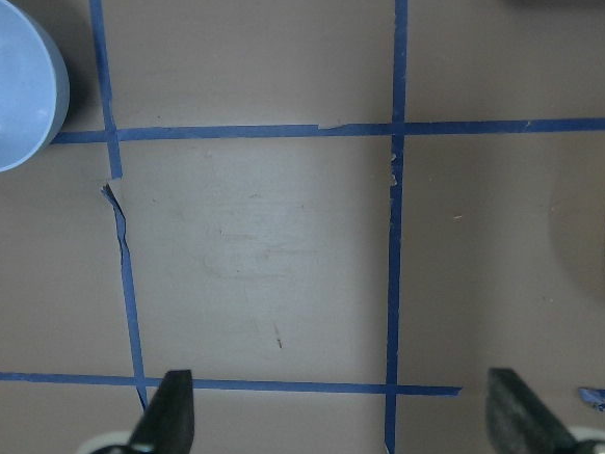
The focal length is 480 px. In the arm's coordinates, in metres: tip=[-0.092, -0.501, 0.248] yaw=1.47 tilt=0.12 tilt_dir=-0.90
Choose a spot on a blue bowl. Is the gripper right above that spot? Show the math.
Blue bowl: at (4, 82)
Going straight down, the gripper lands at: (340, 217)
Offset right in the picture ≈ -0.276 m
Offset up in the picture ≈ 0.120 m
Picture right, in the arm's axes = (cos(yaw), sin(yaw)) = (cos(1.47), sin(1.47)) = (0.101, 0.995)
Picture up, in the arm's axes = (-sin(yaw), cos(yaw)) = (-0.995, 0.101)
Move = offset right × picture right + offset up × picture up = -0.276 × (0.101, 0.995) + 0.120 × (-0.995, 0.101) = (-0.147, -0.263) m
Target = tip + move = (-0.092, -0.501) + (-0.147, -0.263) = (-0.239, -0.764) m
Length of the move = √((-0.147)² + (-0.263)²) = 0.301 m
Lined up (within 0.02 m)? 0.301 ≥ 0.02, so no
